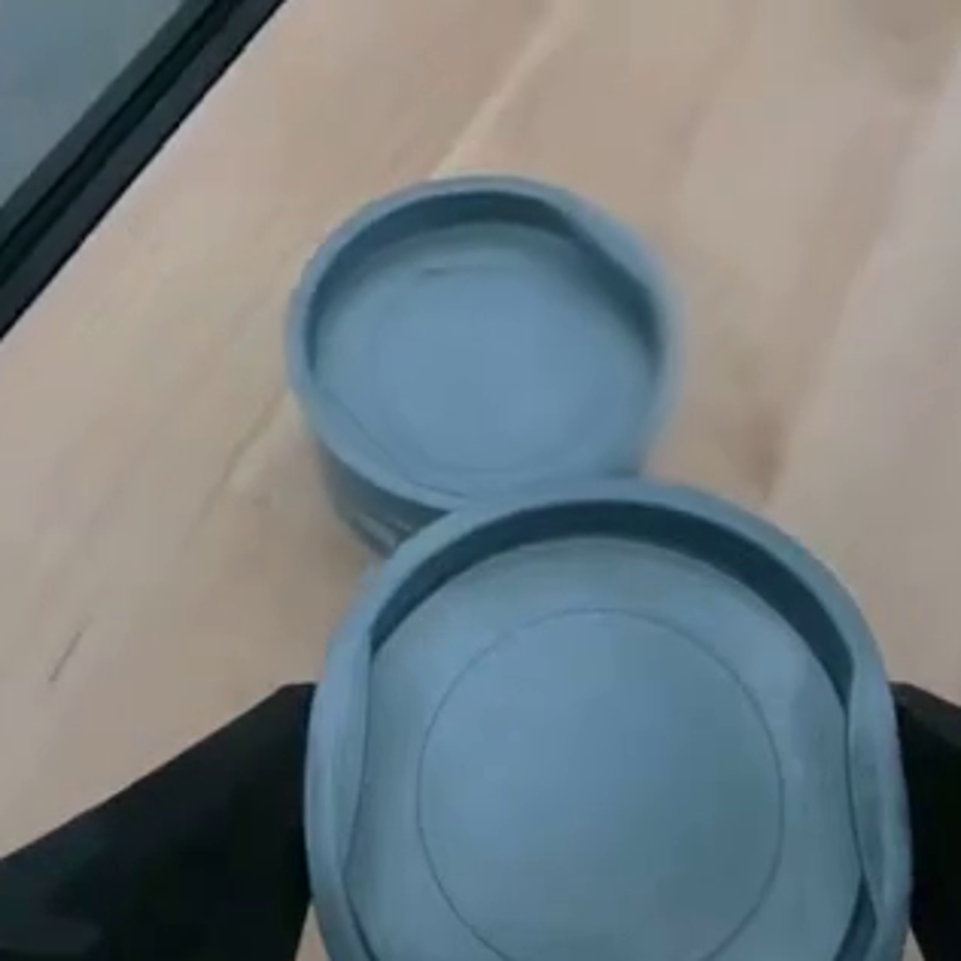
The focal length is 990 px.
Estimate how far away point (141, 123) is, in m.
0.222
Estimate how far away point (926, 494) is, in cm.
18.9
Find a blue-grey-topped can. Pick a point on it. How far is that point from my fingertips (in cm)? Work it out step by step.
Where the fingertips would meet: pixel (609, 720), depth: about 10.9 cm
Blue-grey-topped can: pixel (482, 323), depth: about 17.1 cm
Forward = object depth - fingertip depth = 17.1 - 10.9 = 6.2 cm
Right of the fingertips: about -1.6 cm
Down from the fingertips: about -5.8 cm
Total distance = sqrt(forward^2 + right^2 + down^2) = sqrt(6.2^2 + (-1.6)^2 + (-5.8)^2) = 8.6 cm
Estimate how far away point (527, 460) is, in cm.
16.2
